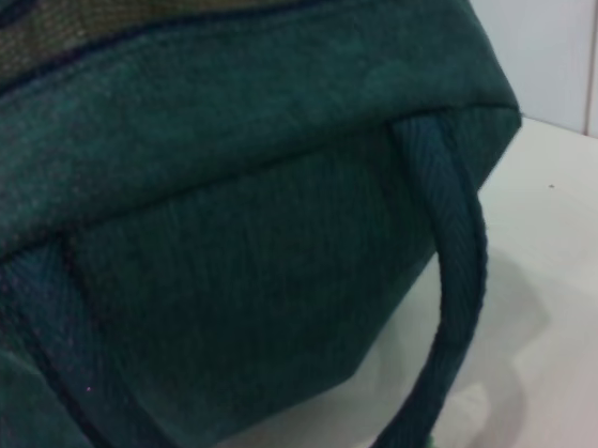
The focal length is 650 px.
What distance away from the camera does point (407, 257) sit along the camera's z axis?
0.696ft

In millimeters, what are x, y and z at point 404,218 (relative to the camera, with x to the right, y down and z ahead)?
(33, -2, 202)

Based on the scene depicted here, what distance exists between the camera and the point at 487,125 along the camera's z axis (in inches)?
7.86

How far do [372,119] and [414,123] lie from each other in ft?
0.044

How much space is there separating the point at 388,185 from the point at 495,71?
0.164 feet

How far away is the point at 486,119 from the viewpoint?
19.9cm

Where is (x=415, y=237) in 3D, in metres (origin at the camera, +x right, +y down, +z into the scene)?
(0.038, 0.004, 0.209)

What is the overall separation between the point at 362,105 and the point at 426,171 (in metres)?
0.027

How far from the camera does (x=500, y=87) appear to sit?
20.1cm

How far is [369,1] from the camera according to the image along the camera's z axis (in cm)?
18.3

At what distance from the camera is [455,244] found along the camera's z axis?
0.189 meters

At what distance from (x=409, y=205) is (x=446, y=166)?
0.020 meters

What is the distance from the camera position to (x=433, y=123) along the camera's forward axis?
0.186 meters

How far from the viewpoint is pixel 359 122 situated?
0.177 m

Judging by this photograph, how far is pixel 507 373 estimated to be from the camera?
0.964 ft

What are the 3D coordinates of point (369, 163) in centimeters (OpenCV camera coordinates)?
(2.0, -1.8, 18.7)
